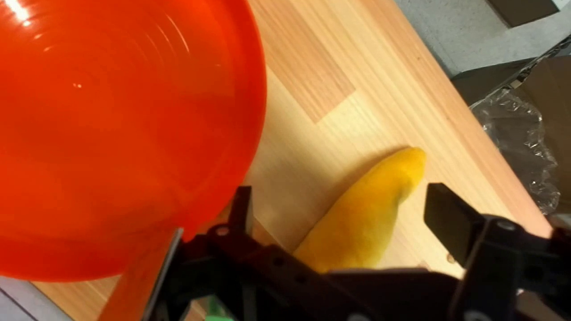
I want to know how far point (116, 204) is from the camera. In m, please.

0.172 meters

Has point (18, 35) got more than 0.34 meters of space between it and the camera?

no

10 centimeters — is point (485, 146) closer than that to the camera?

no

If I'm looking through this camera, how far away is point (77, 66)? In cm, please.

16.4 centimeters

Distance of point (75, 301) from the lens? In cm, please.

18.6 centimeters

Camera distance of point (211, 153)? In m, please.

0.177 meters

